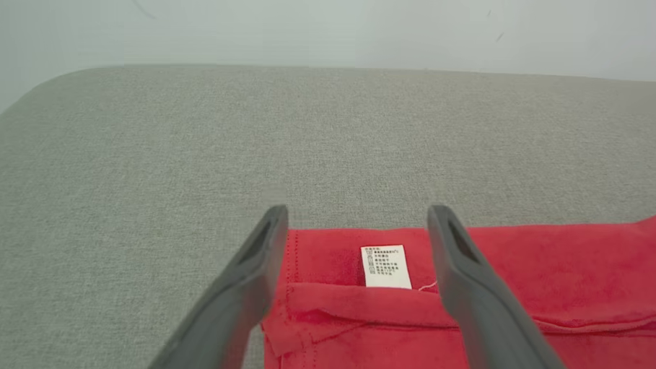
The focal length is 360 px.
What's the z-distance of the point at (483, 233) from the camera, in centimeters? 22.4
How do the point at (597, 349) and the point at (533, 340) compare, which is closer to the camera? point at (533, 340)
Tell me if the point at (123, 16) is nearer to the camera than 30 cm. Nope.
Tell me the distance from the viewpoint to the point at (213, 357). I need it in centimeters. 6.7
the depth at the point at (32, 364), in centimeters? 18.1
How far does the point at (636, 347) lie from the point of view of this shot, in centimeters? 18.0
